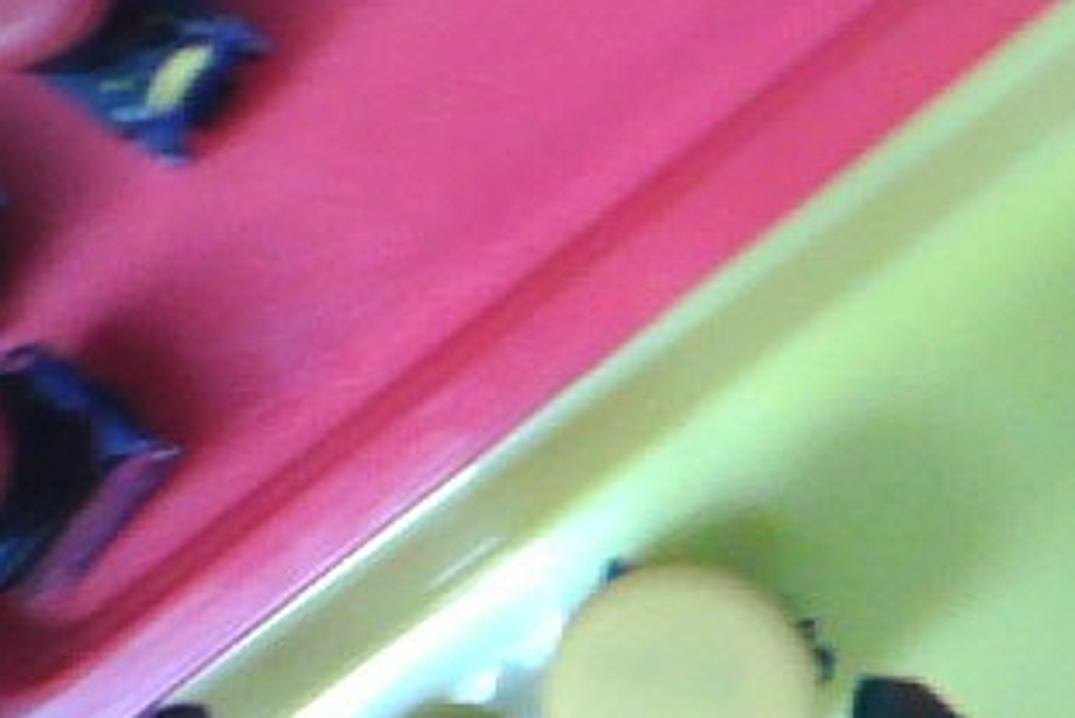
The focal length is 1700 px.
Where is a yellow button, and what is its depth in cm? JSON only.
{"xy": [684, 674], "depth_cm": 22.9}
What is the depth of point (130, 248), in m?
0.32
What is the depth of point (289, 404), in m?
0.31
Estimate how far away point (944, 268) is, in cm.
30.0
